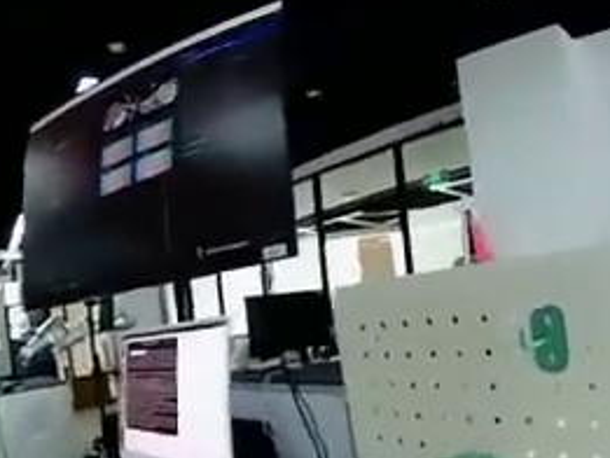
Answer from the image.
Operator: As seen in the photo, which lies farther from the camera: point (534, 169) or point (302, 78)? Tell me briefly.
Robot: Of point (534, 169) and point (302, 78), the one farther from the camera is point (302, 78).
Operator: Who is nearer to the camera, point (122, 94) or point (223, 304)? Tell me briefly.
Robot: Looking at point (122, 94) and point (223, 304), the camera sits closer to point (122, 94).
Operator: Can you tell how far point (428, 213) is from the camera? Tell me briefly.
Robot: Looking through the camera, point (428, 213) is about 4.01 m away.
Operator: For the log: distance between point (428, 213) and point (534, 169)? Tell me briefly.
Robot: distance from point (428, 213) to point (534, 169) is roughly 1.38 m
